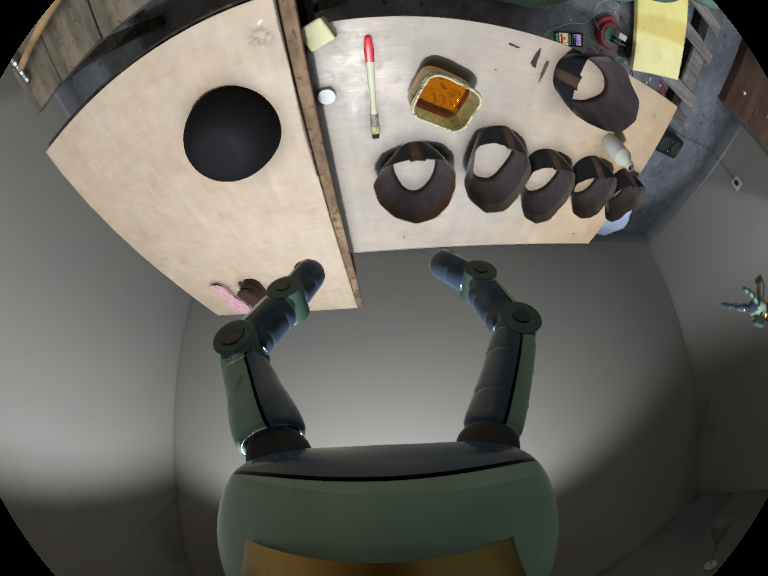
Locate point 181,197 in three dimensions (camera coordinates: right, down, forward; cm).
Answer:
(-44.2, -19.7, 43.2)

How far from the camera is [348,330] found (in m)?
1.387

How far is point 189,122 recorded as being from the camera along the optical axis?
256 mm

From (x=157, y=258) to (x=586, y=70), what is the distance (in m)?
1.190

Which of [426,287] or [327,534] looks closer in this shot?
[327,534]

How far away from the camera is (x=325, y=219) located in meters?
0.561

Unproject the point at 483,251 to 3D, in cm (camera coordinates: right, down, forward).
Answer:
(63.1, -23.1, 158.0)

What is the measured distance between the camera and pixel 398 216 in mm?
555

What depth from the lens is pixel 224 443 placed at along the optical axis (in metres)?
1.097

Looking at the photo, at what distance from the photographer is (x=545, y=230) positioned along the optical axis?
2.421ft

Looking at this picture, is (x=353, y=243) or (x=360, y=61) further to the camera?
(x=353, y=243)

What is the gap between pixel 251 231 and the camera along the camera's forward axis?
1.865 ft

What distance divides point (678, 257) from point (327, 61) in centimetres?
275.8

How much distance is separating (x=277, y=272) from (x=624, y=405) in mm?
2011

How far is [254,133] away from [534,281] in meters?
1.634

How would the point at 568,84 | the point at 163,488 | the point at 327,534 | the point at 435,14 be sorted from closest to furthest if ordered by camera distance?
1. the point at 327,534
2. the point at 568,84
3. the point at 435,14
4. the point at 163,488

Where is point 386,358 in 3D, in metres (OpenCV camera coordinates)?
(0.013, 0.359, 1.310)

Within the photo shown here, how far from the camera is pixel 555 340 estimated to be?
1289mm

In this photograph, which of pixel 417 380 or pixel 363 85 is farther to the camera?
pixel 417 380

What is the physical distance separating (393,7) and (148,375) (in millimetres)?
2035

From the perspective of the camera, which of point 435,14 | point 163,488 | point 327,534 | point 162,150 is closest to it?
point 327,534

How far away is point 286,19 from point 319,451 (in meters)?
0.419

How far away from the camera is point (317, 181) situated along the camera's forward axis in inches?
18.21
